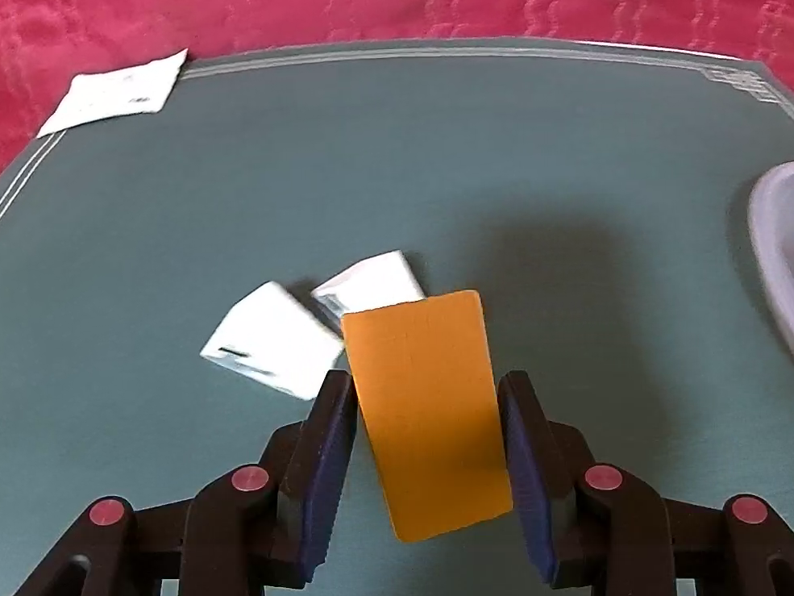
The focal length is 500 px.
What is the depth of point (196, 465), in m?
0.17
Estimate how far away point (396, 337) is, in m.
0.10
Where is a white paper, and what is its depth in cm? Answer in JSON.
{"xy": [139, 89], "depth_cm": 38.8}
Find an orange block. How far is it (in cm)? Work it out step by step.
Pixel: (421, 358)
Edge pixels: (367, 430), (497, 404)
Size in pixels = √((497 − 367)² + (430 − 404)²) = 133 px
Actual size ≈ 2.8 cm
Distance from the camera = focal length × actual size / size in pixels = 500 × 2.8 / 133 = 10.5 cm
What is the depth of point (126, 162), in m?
0.32
